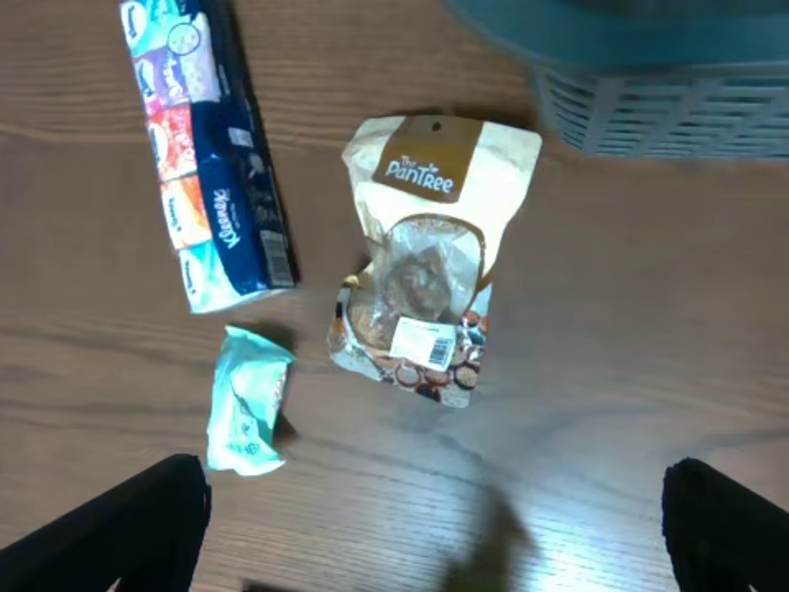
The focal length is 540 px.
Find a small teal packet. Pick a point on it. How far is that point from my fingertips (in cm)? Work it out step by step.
Where the fingertips would meet: at (427, 485), depth ≈ 9.5 cm
Small teal packet: at (255, 360), depth ≈ 42.5 cm
Ahead = object depth - fingertip depth = 42.5 - 9.5 = 33.0 cm
Right of the fingertips ≈ -14.0 cm
Down from the fingertips ≈ 1.7 cm
Distance = √(ahead² + right² + down²) = √(33.0² + (-14.0)² + 1.7²) = 35.9 cm
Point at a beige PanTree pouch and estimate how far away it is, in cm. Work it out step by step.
Location: (441, 170)
Edges: (380, 380), (451, 116)
Apparent span = √((451 - 380)² + (380 - 116)²) = 273 px
Physical span ≈ 21.0 cm
Depth = focal length × physical span / apparent span = 540 × 21.0 / 273 = 41.5 cm
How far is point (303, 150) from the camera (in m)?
0.462
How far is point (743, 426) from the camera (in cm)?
39.9
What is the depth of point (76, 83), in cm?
50.5
